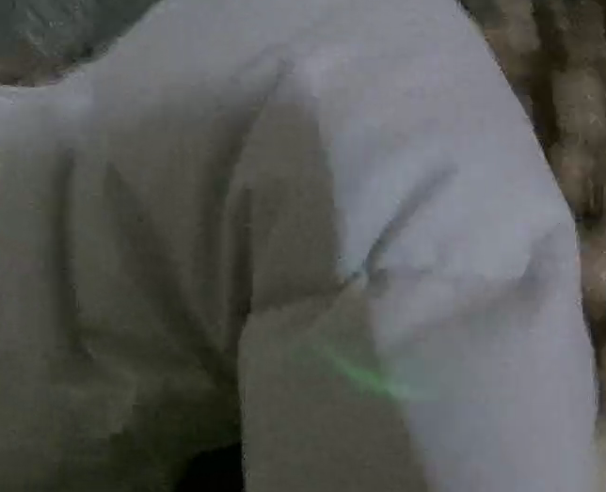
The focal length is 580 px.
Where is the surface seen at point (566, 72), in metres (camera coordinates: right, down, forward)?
(0.198, -0.133, 0.398)

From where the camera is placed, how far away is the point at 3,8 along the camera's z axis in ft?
1.61

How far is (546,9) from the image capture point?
1.527 ft

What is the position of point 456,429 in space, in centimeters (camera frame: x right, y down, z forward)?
(1.9, 2.2, 6.7)

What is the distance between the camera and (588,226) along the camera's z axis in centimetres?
29.2

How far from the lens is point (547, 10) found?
1.527 feet

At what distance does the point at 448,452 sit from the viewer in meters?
0.07

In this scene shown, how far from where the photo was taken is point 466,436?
0.07 meters

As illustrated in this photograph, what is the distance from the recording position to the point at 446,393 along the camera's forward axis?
0.228ft

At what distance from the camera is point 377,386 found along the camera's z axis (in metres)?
0.07

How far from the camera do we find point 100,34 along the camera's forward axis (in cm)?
49.1
